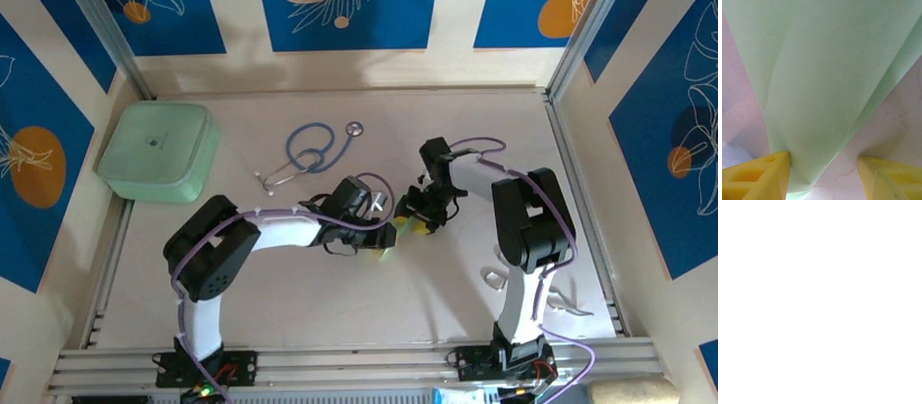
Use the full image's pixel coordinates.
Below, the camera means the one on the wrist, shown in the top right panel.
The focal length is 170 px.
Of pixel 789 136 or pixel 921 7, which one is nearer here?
pixel 921 7

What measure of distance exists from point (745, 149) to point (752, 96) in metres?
0.078

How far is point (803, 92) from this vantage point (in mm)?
70

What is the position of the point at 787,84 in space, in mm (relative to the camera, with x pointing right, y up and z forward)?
(-15, 7, 71)

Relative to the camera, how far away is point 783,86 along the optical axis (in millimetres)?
73

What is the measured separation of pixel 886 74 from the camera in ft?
0.172

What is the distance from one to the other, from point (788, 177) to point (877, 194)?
47mm

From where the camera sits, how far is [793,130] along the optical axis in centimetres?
8.8

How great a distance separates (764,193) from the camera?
5.8 cm

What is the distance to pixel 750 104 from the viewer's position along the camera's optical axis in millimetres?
101

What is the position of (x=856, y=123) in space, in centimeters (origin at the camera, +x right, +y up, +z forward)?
(1.5, -1.0, 7.1)

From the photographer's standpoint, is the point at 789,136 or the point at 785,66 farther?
the point at 789,136

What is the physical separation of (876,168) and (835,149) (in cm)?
2.4

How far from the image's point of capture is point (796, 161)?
10.1 centimetres

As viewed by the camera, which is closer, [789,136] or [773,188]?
[773,188]

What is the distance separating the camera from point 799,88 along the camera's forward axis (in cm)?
7.0

